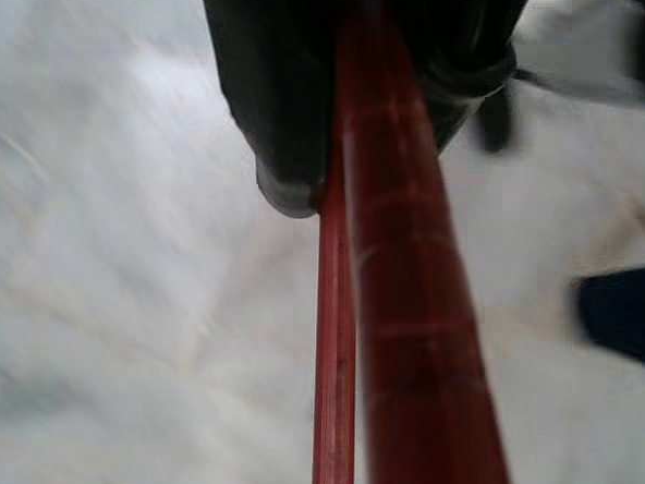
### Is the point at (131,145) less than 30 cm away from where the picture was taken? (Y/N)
N

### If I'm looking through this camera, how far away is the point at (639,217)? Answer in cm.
About 64.8 cm from the camera.

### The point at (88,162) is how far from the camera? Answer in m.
That's 0.568 m.

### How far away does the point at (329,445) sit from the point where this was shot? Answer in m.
0.081 m, roughly.

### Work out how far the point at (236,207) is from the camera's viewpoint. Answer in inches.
22.8 in, roughly.

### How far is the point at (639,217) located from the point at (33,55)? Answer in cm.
Looks like 87.3 cm.

